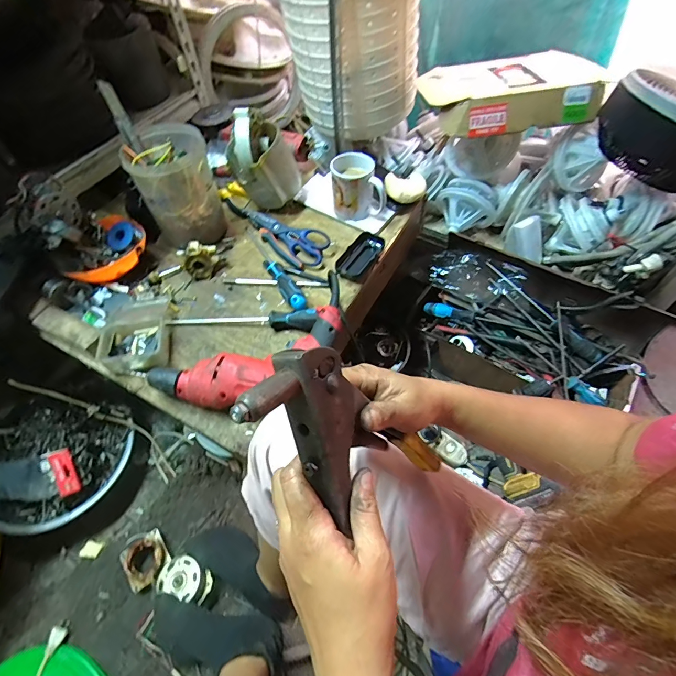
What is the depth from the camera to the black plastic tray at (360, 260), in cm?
71.4
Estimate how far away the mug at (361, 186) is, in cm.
75.6
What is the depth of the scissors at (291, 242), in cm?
75.4
